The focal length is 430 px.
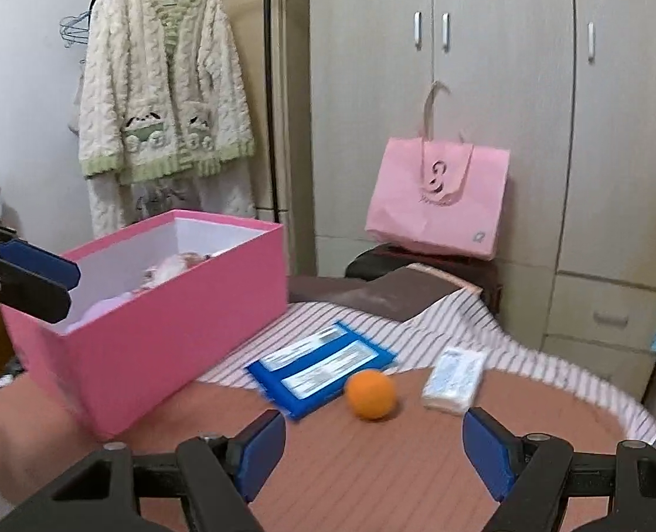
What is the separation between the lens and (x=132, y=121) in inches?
42.99

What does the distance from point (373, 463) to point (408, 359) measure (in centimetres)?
14.7

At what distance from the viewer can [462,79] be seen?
0.968m

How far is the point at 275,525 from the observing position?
0.811 feet

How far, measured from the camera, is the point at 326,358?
40.5 centimetres

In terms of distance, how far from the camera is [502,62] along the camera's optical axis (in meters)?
0.907

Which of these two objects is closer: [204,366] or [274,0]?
[204,366]

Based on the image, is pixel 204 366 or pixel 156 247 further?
pixel 156 247

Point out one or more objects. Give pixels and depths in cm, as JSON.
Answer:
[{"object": "orange ball", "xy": [371, 394], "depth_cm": 33.7}, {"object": "fluffy robe", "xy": [162, 106], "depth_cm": 113.6}, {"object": "box", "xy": [162, 340], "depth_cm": 37.0}]

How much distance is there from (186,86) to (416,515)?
128.4 cm

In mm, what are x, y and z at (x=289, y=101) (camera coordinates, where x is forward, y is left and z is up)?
(1366, 135, 544)

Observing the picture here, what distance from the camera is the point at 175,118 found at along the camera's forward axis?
119.5cm

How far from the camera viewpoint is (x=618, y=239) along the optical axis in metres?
0.899

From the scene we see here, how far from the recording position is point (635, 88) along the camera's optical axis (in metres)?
0.765

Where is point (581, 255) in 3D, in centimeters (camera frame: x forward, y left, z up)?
(96.2, -63.0, 4.2)

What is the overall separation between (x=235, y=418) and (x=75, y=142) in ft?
5.349

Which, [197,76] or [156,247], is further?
[197,76]

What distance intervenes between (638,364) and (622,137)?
622mm
